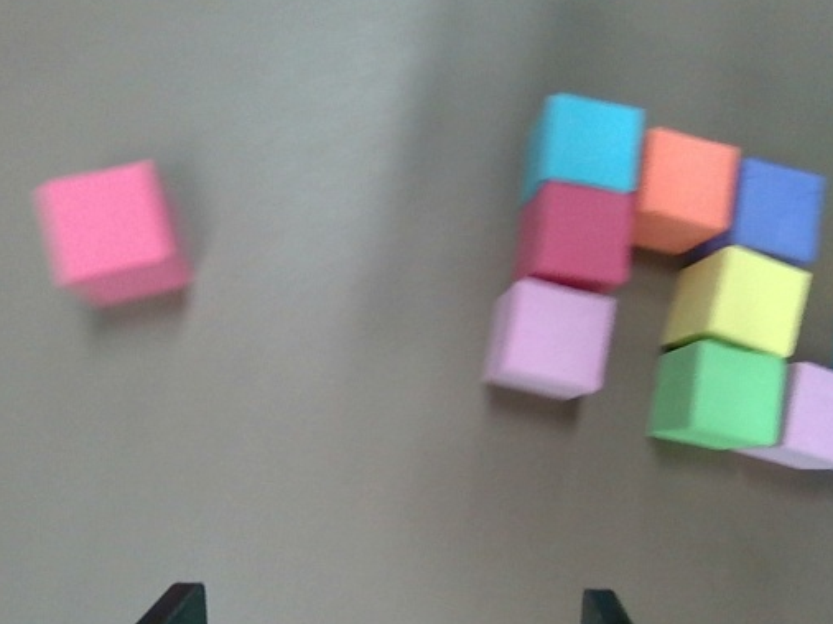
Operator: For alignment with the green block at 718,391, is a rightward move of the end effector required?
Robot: Yes
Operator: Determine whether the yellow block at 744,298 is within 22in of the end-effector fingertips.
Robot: Yes
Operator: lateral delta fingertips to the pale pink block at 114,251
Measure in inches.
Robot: 7.0 left
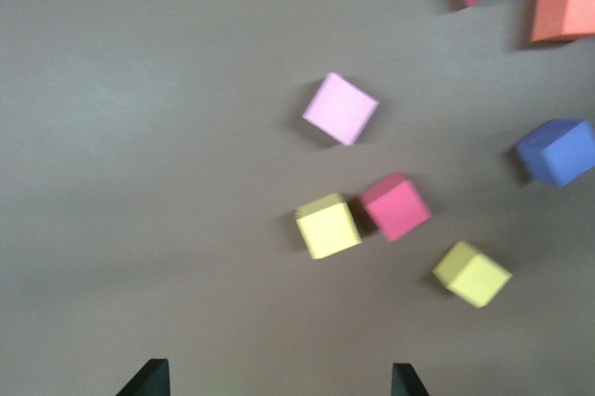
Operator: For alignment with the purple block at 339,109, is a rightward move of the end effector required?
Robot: Yes
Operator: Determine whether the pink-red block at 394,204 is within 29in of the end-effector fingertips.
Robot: Yes
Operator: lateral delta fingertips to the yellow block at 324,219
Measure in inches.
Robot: 1.4 right
